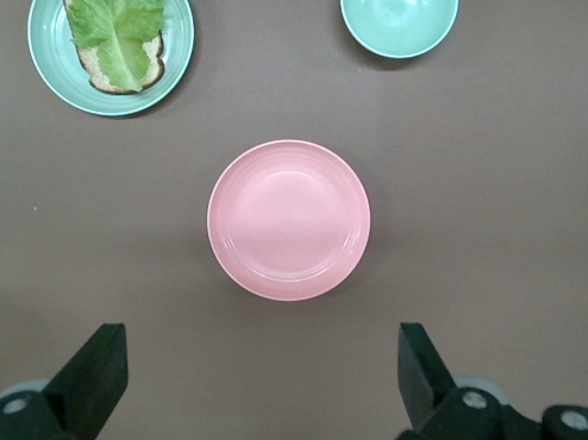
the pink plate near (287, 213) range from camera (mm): 578
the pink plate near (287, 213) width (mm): 196
